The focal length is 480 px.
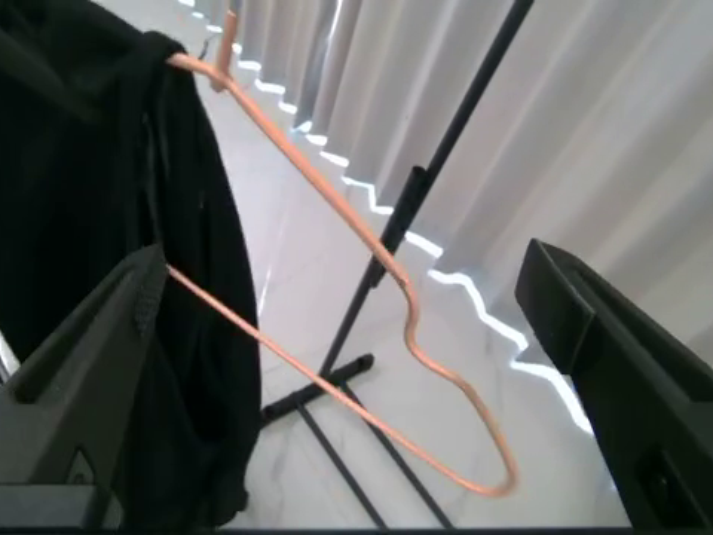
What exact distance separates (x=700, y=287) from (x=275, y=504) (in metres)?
1.122

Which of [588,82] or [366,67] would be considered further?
[366,67]

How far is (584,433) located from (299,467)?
0.878 metres

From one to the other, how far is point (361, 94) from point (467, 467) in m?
1.315

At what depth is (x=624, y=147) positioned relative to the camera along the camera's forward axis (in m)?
1.233

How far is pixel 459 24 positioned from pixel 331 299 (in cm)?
90.0

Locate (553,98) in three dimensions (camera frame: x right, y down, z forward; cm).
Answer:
(51.8, -44.8, 132.1)

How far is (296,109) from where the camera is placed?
2083mm

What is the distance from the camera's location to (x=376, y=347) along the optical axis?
1.482 meters

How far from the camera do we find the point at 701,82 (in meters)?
1.071

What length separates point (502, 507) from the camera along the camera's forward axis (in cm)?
125.8

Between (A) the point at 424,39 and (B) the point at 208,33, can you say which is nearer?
(A) the point at 424,39

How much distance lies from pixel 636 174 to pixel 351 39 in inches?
41.88

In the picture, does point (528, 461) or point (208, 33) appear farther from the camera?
point (208, 33)

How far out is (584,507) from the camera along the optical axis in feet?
4.369

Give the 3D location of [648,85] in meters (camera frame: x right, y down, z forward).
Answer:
(0.658, -0.413, 1.145)

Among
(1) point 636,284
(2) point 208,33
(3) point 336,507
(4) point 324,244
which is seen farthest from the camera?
(2) point 208,33

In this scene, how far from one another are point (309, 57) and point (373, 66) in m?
0.335

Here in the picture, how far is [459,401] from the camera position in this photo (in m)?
1.436

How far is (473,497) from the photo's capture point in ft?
4.095

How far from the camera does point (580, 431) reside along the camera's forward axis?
148.7 centimetres

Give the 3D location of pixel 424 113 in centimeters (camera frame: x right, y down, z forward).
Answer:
(22.3, -51.7, 163.5)

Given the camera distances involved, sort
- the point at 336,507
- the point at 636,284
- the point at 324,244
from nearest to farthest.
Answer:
the point at 336,507 → the point at 636,284 → the point at 324,244
